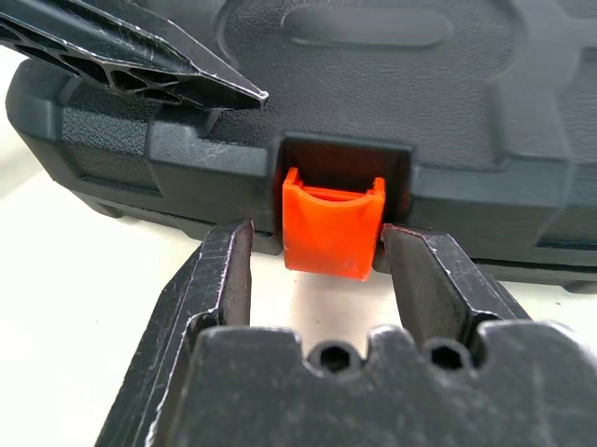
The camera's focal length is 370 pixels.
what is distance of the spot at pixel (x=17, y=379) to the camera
0.130m
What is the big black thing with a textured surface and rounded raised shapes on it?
It is a hard plastic case.
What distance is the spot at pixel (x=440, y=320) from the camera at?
0.070m
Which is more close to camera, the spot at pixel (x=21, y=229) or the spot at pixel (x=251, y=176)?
The spot at pixel (x=251, y=176)
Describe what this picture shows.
A black robot gripper is reaching toward the orange latch of a black plastic case resting on a pale surface.
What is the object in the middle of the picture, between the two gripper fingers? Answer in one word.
Latch
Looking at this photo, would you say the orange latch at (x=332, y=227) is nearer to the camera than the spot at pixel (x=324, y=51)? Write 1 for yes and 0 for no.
1
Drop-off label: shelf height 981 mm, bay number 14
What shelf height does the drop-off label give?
The label gives a shelf height of 981 mm.
